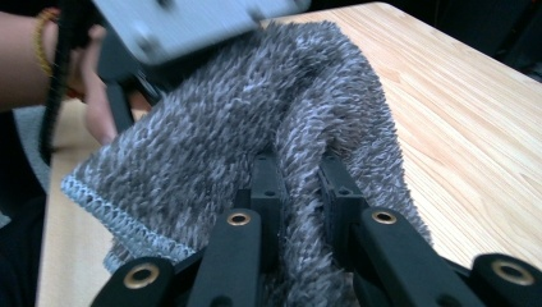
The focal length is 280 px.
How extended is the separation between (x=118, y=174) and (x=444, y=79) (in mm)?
428

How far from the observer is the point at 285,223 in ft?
0.264

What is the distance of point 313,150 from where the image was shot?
0.088 metres

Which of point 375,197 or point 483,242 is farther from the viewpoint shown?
point 483,242

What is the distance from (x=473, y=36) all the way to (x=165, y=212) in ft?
4.821

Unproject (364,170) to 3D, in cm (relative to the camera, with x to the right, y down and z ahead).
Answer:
(3.5, 0.7, 10.4)

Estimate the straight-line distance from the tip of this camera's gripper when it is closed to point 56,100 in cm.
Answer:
19.5

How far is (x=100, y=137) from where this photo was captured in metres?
0.131

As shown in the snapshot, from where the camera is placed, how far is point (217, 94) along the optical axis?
10.3 cm

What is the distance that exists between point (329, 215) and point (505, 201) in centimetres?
26.4

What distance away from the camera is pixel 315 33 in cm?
9.5

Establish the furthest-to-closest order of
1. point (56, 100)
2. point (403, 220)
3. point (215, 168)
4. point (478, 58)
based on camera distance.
1. point (478, 58)
2. point (56, 100)
3. point (215, 168)
4. point (403, 220)

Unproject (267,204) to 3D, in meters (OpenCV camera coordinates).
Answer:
(-0.001, 0.013, 0.072)

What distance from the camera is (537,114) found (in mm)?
336

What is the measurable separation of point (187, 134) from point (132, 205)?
32mm

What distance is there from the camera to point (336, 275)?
0.074 meters

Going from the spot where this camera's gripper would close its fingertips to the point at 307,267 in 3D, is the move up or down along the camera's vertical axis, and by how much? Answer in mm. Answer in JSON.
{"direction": "down", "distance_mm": 24}

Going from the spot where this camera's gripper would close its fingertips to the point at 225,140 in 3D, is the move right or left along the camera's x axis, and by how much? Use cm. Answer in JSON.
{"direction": "left", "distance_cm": 2.4}

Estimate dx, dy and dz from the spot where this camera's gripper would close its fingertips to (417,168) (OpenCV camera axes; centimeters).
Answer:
(13.7, 0.8, 16.2)

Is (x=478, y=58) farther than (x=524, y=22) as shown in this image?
No

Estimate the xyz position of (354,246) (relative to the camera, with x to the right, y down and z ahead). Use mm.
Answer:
(21, 24, 71)

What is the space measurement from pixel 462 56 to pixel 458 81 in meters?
0.075

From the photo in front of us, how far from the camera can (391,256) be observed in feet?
0.181

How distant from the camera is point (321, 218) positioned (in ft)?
0.264

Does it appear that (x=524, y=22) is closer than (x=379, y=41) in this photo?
No

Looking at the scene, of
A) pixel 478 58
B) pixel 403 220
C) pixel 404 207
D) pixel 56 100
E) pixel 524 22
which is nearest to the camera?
pixel 403 220
